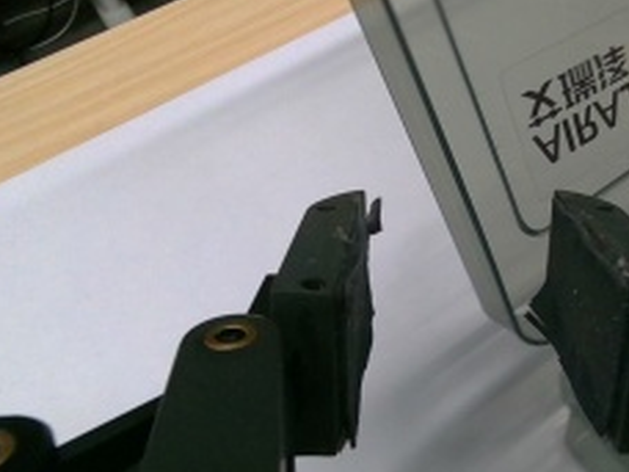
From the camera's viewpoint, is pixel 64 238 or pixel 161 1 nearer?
pixel 64 238

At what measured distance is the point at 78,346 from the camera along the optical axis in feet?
0.56

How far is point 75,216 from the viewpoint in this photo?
0.20m

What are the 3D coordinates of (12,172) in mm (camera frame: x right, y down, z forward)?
(-114, -24, 254)

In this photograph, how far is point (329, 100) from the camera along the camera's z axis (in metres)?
0.21

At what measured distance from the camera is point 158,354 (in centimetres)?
16.4

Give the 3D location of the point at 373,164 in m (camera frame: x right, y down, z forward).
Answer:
(0.019, -0.022, 0.187)

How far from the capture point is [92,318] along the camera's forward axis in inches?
6.92

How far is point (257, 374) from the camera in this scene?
0.227ft

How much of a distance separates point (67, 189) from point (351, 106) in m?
0.10

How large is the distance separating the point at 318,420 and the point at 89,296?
0.12 metres

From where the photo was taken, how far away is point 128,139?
8.62 inches

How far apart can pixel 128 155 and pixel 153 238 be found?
0.130ft

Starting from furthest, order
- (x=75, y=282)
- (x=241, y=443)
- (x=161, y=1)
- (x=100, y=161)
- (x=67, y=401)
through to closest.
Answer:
(x=161, y=1)
(x=100, y=161)
(x=75, y=282)
(x=67, y=401)
(x=241, y=443)

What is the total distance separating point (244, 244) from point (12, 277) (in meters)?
0.07

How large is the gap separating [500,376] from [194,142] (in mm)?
129

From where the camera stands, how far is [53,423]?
0.16 metres

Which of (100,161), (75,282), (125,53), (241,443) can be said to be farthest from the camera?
(125,53)

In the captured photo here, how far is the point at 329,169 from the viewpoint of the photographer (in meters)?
0.19

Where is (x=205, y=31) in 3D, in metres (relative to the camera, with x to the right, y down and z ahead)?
(-0.048, -0.093, 0.287)

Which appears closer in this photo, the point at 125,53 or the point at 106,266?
the point at 106,266

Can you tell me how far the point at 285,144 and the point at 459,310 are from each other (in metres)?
0.08

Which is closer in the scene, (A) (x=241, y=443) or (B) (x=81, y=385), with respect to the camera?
(A) (x=241, y=443)
